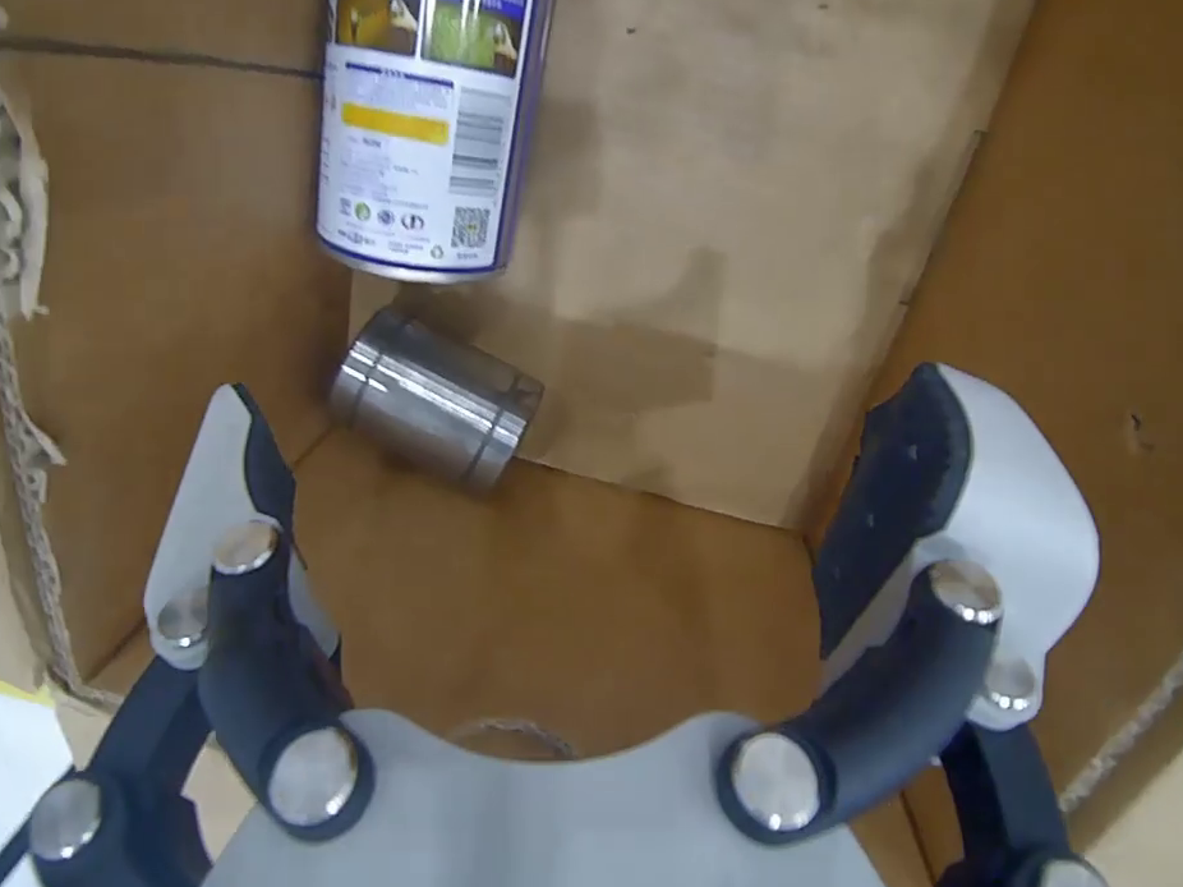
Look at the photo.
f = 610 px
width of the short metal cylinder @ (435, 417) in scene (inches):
2
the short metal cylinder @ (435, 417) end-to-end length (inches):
3
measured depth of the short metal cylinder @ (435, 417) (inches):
8
